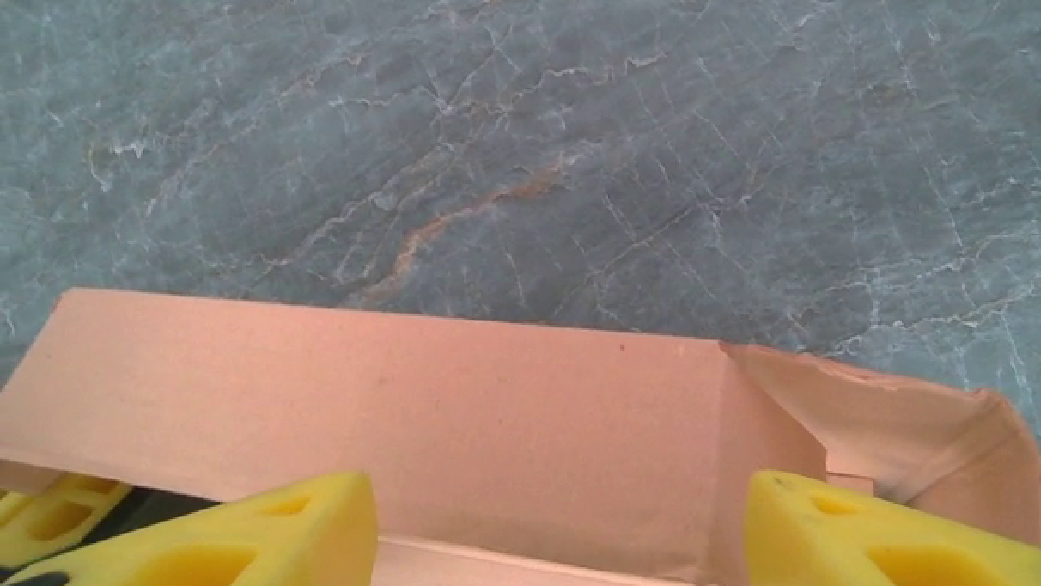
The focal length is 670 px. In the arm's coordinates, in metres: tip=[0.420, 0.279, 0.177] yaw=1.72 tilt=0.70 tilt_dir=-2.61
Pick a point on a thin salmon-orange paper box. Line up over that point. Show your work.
Thin salmon-orange paper box: pixel (559, 470)
Going straight down, the gripper lands at: (586, 486)
Error right in the image ≈ -0.005 m
Error up in the image ≈ 0.002 m
Image right, in the arm's axes = (cos(yaw), sin(yaw)) = (cos(1.72), sin(1.72)) = (-0.149, 0.989)
Image up, in the arm's axes = (-sin(yaw), cos(yaw)) = (-0.989, -0.149)
Move = error right × image right + error up × image up = -0.005 × (-0.149, 0.989) + 0.002 × (-0.989, -0.149) = (-0.001, -0.005) m
Goal = tip + move = (0.420, 0.279) + (-0.001, -0.005) = (0.419, 0.274) m
Length of the move = √((-0.001)² + (-0.005)²) = 0.005 m
Lined up before moving (within 0.02 m)? 0.005 < 0.02, so yes
